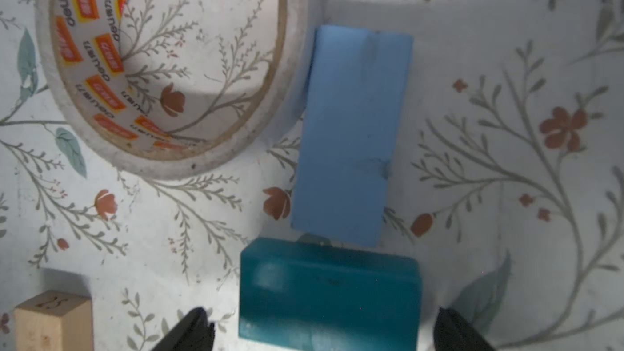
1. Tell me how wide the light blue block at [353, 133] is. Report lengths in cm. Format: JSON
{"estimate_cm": 2.8}
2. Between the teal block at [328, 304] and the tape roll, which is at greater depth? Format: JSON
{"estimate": "tape roll"}
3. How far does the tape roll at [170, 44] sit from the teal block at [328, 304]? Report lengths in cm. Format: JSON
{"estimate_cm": 10.6}
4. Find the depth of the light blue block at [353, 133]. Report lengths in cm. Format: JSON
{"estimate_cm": 9.0}
